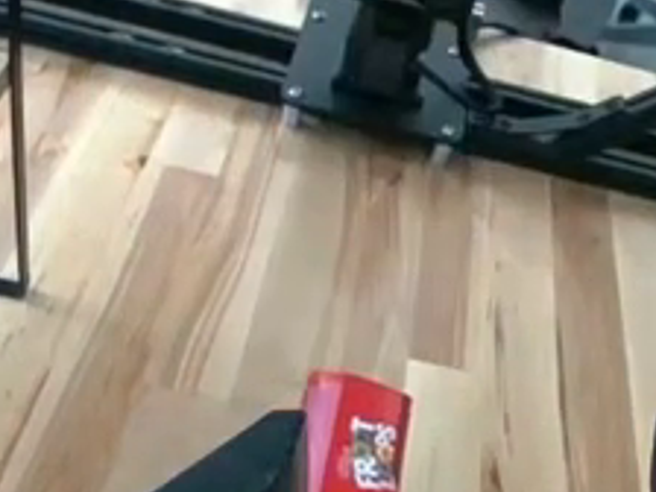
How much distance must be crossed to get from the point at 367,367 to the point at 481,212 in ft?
0.554

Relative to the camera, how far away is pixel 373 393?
0.341 meters

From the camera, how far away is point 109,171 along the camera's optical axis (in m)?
0.595

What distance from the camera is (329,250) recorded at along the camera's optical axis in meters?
0.580

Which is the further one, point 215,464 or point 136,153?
point 136,153

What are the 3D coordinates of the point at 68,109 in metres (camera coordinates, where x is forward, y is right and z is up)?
(0.631, -0.165, 0.087)

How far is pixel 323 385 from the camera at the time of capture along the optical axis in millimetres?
340

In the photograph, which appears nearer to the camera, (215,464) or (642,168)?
(215,464)

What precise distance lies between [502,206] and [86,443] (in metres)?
0.324

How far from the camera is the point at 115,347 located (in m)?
0.496

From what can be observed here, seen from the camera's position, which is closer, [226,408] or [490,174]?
[226,408]

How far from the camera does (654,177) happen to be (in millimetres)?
674

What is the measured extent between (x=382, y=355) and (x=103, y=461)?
0.160 m

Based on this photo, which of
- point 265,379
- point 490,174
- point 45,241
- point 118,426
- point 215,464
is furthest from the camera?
point 490,174

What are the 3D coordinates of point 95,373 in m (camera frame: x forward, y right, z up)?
(0.483, -0.115, -0.064)

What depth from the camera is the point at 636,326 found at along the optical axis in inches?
22.79

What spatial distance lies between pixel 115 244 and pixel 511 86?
1.075 feet

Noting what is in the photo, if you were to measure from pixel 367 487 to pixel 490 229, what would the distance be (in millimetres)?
341

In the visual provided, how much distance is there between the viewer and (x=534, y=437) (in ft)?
1.644

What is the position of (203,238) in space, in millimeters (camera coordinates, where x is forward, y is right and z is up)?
(566, -72, 4)

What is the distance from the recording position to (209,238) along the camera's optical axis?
0.567m

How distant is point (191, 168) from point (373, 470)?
1.105 feet

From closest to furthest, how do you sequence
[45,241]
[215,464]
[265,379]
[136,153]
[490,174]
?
[215,464] → [265,379] → [45,241] → [136,153] → [490,174]
